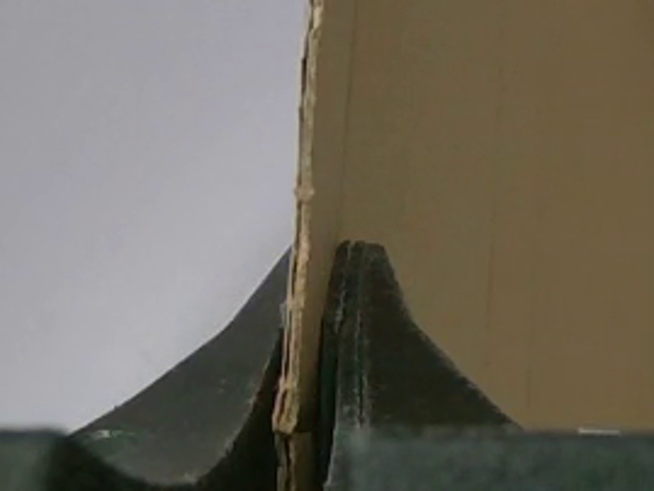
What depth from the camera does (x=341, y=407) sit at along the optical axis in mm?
87

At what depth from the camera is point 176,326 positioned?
77.0 centimetres

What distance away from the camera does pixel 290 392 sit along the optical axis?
9.2 centimetres

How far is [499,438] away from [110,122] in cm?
67.6

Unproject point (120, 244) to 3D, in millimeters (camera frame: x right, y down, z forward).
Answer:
(-151, -2, 715)

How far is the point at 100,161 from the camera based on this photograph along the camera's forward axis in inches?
27.04

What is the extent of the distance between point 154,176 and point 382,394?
0.65m

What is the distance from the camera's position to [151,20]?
2.264 feet

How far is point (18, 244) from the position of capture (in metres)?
0.65

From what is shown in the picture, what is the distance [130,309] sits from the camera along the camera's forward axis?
73.4cm

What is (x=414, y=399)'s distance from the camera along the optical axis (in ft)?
0.28

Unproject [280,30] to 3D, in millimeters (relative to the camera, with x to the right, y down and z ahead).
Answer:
(-38, -179, 781)

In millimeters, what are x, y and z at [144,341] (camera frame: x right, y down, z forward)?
(-139, 72, 751)

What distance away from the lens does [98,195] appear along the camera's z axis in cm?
69.2
